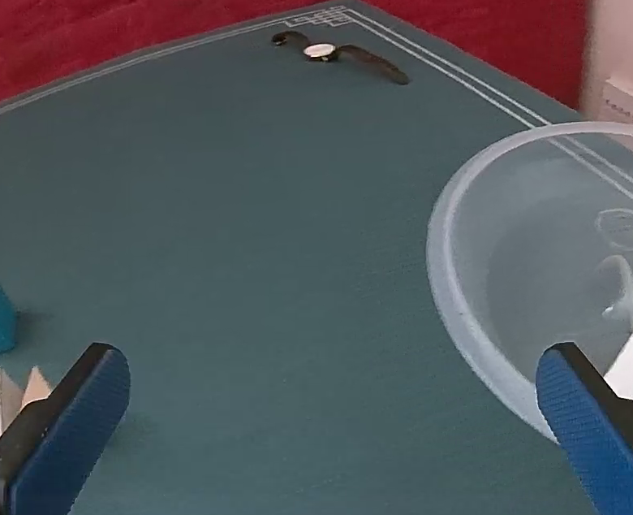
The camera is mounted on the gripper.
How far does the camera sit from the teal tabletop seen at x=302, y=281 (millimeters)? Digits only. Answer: 257
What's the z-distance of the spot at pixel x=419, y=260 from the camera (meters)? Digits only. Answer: 0.258
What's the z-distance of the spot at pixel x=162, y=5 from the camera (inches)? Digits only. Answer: 21.3
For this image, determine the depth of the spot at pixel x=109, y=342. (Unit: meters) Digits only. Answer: 0.240
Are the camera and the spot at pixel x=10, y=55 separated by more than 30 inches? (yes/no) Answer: no
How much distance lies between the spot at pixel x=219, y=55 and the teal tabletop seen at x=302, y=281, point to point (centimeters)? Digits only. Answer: 34.8
